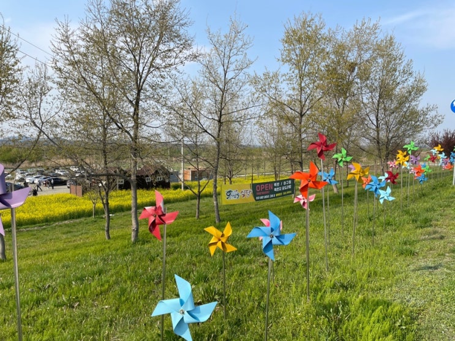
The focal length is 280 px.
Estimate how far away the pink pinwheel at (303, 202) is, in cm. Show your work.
Endpoints: (293, 200), (314, 200)
Real size: about 36.4 cm
Size in the image = 314 - 293 = 21 px
Distance = focal length * real size / size in the image = 280 * 36.4 / 21 = 485.3 cm
